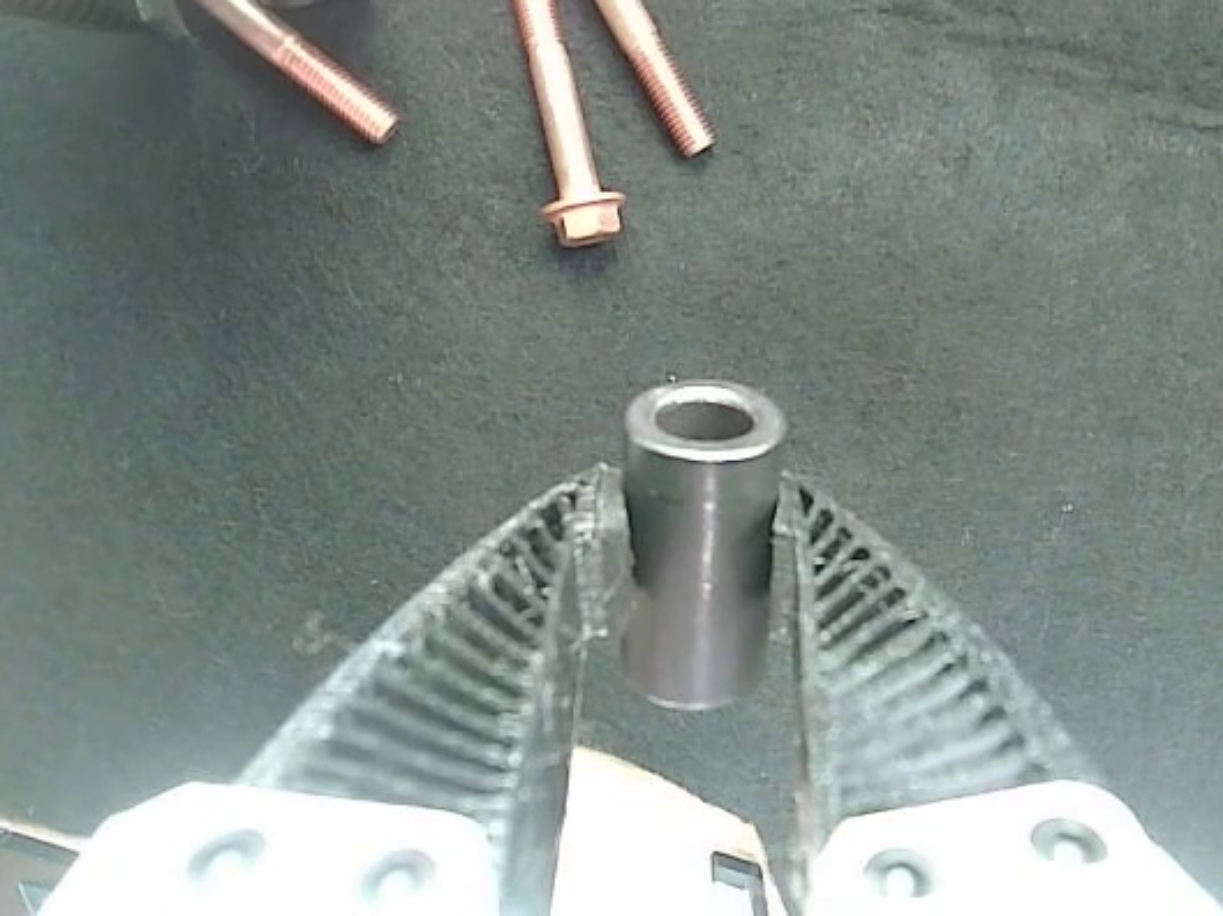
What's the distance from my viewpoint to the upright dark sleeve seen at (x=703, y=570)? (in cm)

12.8

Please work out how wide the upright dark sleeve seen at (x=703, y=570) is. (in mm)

18

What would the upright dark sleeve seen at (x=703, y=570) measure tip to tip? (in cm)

4.3

